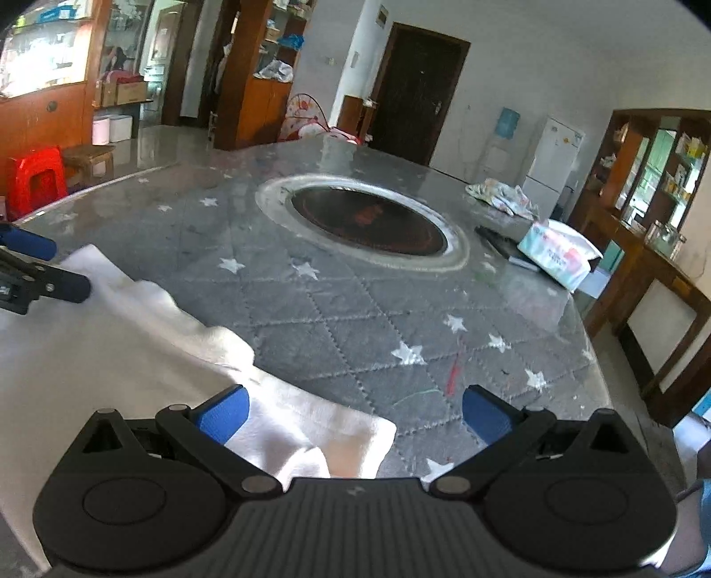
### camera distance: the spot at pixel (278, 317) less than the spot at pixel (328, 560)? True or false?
False.

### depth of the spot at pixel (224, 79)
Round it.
Approximately 2.6 metres.

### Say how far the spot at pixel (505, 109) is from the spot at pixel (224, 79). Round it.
Approximately 3.3 metres.

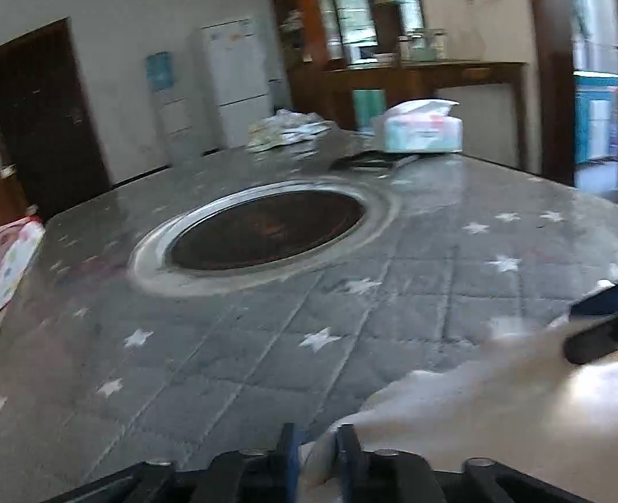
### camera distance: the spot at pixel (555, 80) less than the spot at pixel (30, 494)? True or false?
False.

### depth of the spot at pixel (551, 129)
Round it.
Approximately 2.0 metres.

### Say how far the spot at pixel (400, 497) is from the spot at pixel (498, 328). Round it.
Approximately 0.2 metres.

